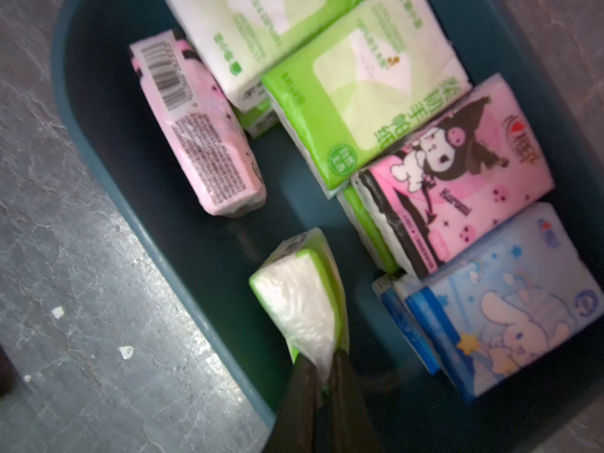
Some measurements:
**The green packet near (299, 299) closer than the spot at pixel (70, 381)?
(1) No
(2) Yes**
(2) Yes

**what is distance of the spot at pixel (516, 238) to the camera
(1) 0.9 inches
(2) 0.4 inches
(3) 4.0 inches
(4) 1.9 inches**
(3) 4.0 inches

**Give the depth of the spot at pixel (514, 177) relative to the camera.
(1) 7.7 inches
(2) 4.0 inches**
(2) 4.0 inches

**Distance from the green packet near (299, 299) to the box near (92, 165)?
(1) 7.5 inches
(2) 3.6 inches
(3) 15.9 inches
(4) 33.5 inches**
(2) 3.6 inches

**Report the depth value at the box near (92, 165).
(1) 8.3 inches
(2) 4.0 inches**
(2) 4.0 inches

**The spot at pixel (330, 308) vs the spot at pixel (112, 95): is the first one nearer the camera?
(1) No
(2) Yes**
(2) Yes

